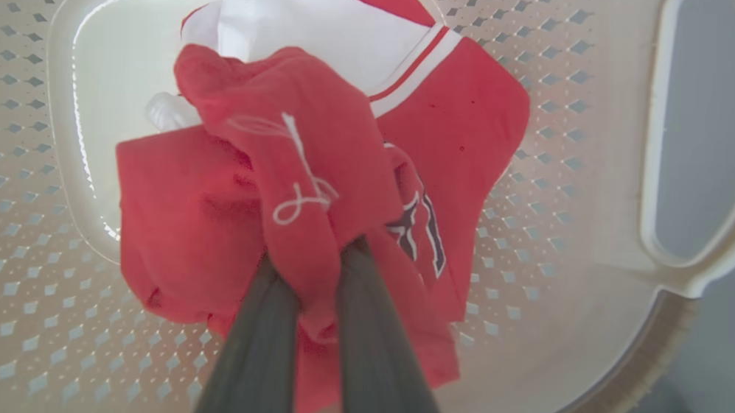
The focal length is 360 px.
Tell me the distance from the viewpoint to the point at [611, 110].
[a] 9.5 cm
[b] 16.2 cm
b
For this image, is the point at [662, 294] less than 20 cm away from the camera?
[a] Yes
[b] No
a
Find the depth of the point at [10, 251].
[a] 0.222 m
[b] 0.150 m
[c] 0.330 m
b
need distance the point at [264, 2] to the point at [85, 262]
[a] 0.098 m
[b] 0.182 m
b
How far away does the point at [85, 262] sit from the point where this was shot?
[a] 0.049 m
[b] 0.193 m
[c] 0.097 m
b
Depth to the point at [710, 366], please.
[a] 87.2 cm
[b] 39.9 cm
b
